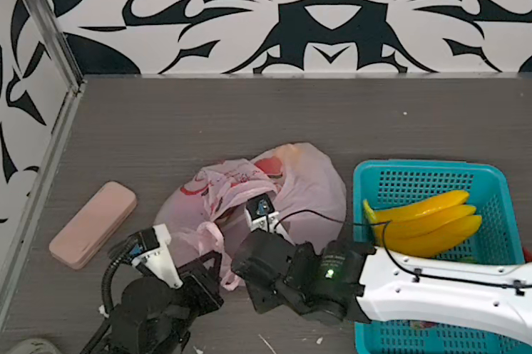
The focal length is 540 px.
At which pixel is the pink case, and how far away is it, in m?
(79, 240), 0.944 m
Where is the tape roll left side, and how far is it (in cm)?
(18, 350), 81.4 cm
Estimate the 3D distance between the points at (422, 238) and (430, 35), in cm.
49.3
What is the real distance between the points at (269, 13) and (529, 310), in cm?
84.7
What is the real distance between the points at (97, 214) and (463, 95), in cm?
81.1
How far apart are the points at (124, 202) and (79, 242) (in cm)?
10.3
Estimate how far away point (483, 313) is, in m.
0.49
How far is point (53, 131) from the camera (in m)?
1.22
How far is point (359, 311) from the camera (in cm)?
56.1
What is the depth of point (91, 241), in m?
0.94
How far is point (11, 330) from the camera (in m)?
0.88
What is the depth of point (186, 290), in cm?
72.7
